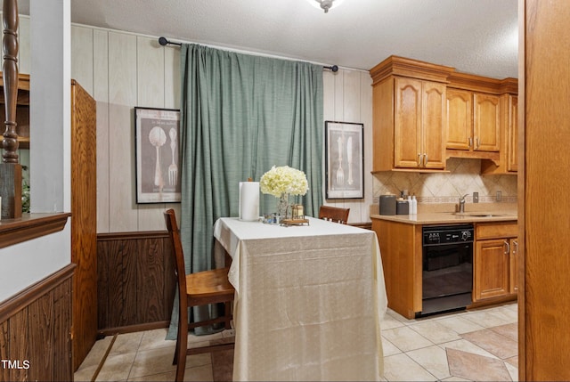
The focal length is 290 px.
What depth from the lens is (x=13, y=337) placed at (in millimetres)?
824

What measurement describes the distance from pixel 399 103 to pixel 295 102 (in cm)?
107

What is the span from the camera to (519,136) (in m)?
0.90

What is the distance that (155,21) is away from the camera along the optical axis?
2309 mm

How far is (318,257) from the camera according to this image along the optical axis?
162 centimetres

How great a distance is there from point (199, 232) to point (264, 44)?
1.78m

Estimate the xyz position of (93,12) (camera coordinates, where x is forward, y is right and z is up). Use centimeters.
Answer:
(219, -143, 134)

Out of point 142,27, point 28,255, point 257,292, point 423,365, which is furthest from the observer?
point 142,27

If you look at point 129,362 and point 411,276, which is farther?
point 411,276

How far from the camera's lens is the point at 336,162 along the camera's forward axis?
307cm

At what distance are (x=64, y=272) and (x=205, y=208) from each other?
4.66 ft

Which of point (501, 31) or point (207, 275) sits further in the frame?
point (501, 31)

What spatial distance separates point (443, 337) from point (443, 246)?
785 millimetres

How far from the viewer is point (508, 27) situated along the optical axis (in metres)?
2.39

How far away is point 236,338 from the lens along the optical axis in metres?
1.50

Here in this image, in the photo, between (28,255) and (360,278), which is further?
(360,278)

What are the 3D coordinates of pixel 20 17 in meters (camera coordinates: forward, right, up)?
(2.25, -2.03, 1.34)

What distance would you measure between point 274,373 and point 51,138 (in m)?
1.55

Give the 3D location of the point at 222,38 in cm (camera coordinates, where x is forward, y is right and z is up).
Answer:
(255, -55, 133)

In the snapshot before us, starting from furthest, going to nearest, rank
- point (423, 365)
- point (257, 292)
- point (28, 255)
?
point (423, 365)
point (257, 292)
point (28, 255)

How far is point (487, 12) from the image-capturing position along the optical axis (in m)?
2.20

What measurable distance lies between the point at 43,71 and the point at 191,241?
1.60 meters

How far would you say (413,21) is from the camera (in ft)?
7.62
